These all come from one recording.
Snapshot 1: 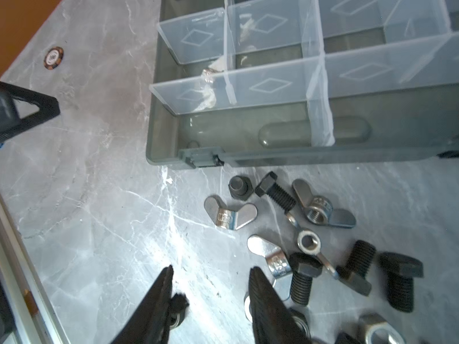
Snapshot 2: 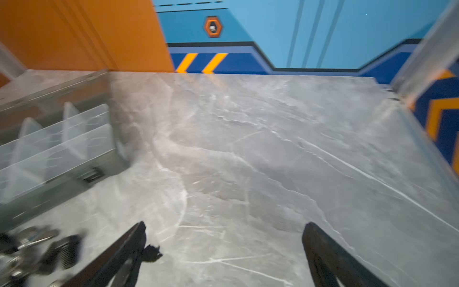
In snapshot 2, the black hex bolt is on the left.
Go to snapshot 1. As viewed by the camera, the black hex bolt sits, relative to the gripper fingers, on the right.
